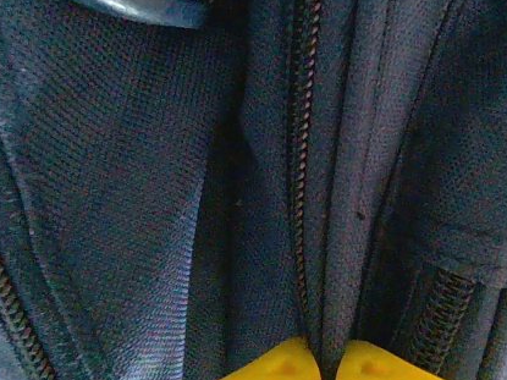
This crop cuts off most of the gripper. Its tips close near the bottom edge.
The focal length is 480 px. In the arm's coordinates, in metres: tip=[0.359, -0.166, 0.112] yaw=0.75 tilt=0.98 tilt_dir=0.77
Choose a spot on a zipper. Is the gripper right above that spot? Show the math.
Zipper: pixel (20, 325)
Spot straight below the gripper: (162, 280)
Offset right in the picture ≈ -0.031 m
Offset up in the picture ≈ 0.004 m
Picture right, in the arm's axes = (cos(yaw), sin(yaw)) = (cos(0.75), sin(0.75)) = (0.732, 0.682)
Picture up, in the arm's axes = (-sin(yaw), cos(yaw)) = (-0.682, 0.732)
Move = offset right × picture right + offset up × picture up = -0.031 × (0.732, 0.682) + 0.004 × (-0.682, 0.732) = (-0.025, -0.018) m
New position = tip + move = (0.359, -0.166) + (-0.025, -0.018) = (0.334, -0.184) m
Length of the move = √((-0.025)² + (-0.018)²) = 0.031 m
Lined up (within 0.02 m)? 0.031 ≥ 0.02, so no
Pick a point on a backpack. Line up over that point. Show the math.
Backpack: pixel (331, 186)
Spot straight below the gripper: (162, 280)
Offset right in the picture ≈ 0.008 m
Offset up in the picture ≈ 0.035 m
Picture right, in the arm's axes = (cos(yaw), sin(yaw)) = (cos(0.75), sin(0.75)) = (0.732, 0.682)
Picture up, in the arm's axes = (-sin(yaw), cos(yaw)) = (-0.682, 0.732)
Move = offset right × picture right + offset up × picture up = 0.008 × (0.732, 0.682) + 0.035 × (-0.682, 0.732) = (-0.018, 0.031) m
New position = tip + move = (0.359, -0.166) + (-0.018, 0.031) = (0.341, -0.135) m
Length of the move = √((-0.018)² + 0.031²) = 0.036 m
Already lined up (within 0.02 m)? 0.036 ≥ 0.02, so no
